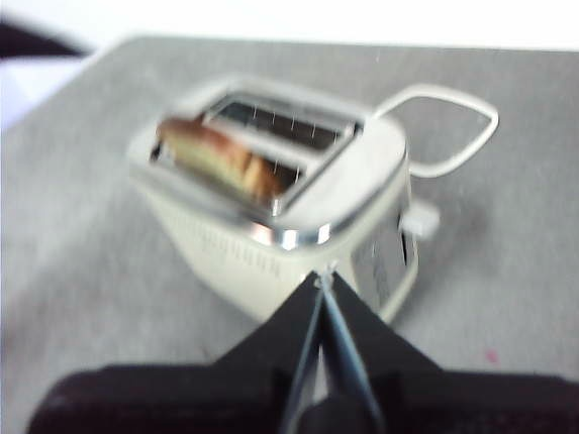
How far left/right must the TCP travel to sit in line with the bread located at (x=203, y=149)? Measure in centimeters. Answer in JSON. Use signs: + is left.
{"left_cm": 9.6}
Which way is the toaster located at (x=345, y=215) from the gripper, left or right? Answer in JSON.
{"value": "right"}
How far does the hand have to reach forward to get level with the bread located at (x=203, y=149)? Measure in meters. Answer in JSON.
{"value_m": 0.219}
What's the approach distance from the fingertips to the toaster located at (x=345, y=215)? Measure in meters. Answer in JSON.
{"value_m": 0.172}
